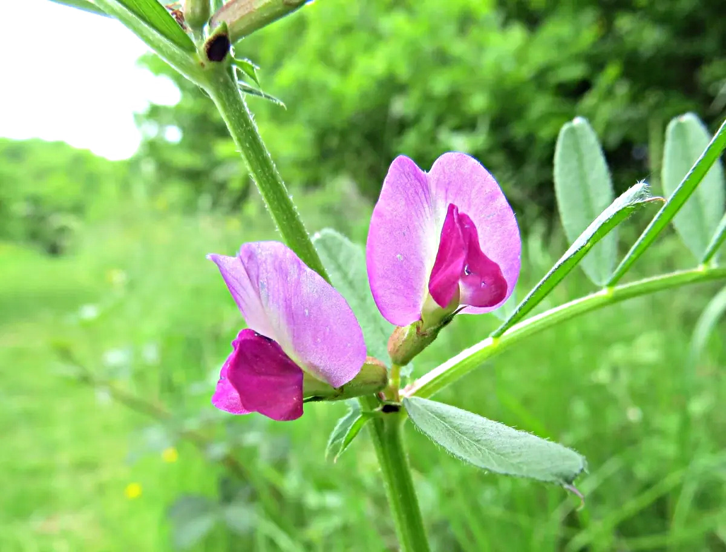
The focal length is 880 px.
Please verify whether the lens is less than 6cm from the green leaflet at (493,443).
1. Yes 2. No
2
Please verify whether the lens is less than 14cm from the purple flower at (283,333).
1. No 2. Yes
2
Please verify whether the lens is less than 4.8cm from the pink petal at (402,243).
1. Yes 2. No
2
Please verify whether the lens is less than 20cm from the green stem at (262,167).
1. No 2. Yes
2
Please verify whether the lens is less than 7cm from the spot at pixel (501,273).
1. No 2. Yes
1
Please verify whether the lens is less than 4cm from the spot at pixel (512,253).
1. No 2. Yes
1
